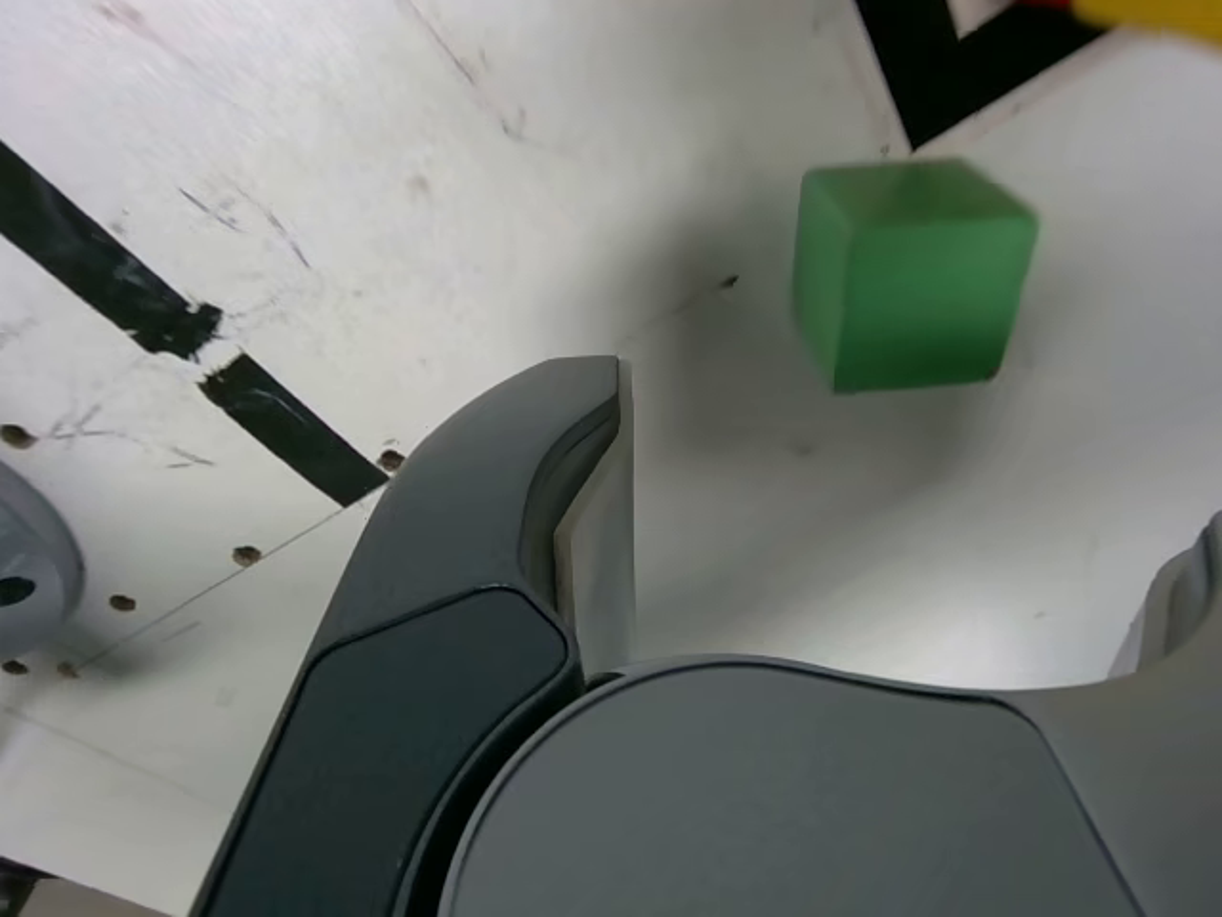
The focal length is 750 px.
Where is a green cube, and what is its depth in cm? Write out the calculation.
Position in the image: (913, 249)
Edges: (795, 282), (1028, 267)
Span in the image = √((1028 − 795)² + (282 − 267)²) = 233 px
Physical span ≈ 5.2 cm
Depth = focal length × physical span / span in the image = 750 × 5.2 / 233 = 16.7 cm
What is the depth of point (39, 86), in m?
0.158
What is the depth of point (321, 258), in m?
0.185
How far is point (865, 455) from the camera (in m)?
0.236
